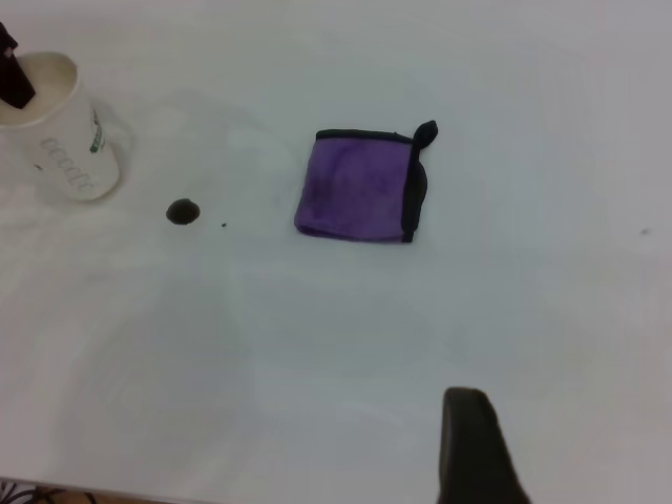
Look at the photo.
Query: What's the depth of the surface at (489,341) in this frame? (in m) A rough figure will do.
Result: Seen from the camera, the surface at (489,341) lies at a depth of 0.51 metres.
Query: If I'm looking through this camera, how far away is the rag at (357,186)? (in m) A rough figure will do.
Result: Looking through the camera, the rag at (357,186) is about 0.59 metres away.
Query: At what distance from the camera does the cup at (63,146) appear? (in m) A rough figure will do.
Result: In camera coordinates, the cup at (63,146) has a depth of 0.54 metres.
Query: How far away from the viewer does the stain at (183,210) sit? (in m) A rough figure will do.
Result: From where the picture was taken, the stain at (183,210) is about 0.61 metres away.
